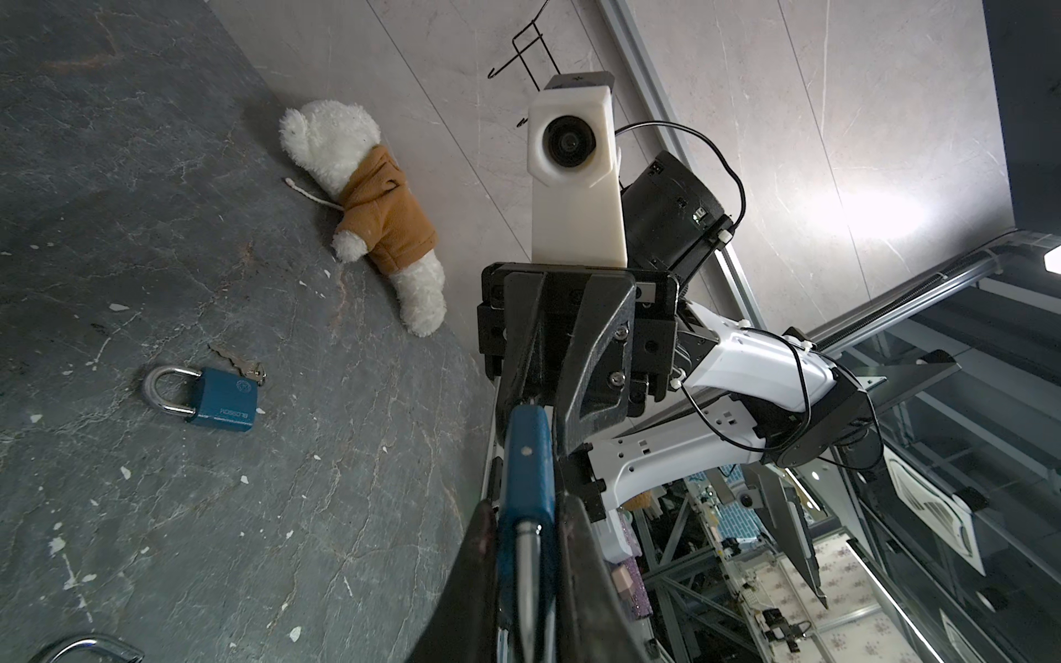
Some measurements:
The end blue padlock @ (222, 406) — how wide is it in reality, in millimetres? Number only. 34
